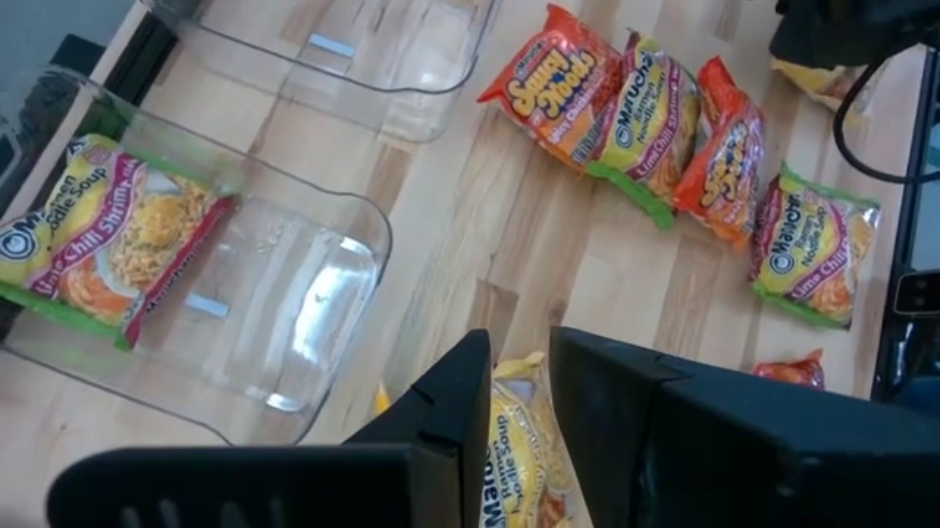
**In this picture, the green-edged packet seen at [116, 248] is left of the gripper or right?**
Left, that's it.

**the depth at the green-edged packet seen at [116, 248]?**
330 mm or so.

